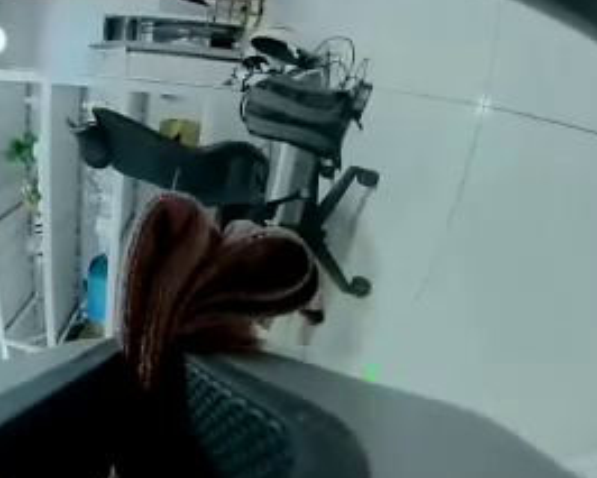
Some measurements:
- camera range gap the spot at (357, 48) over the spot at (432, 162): 373 millimetres.
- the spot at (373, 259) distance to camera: 1113 millimetres.
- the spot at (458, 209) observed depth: 789 millimetres.
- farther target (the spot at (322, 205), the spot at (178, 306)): The spot at (322, 205).
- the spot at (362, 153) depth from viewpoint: 1231 millimetres.
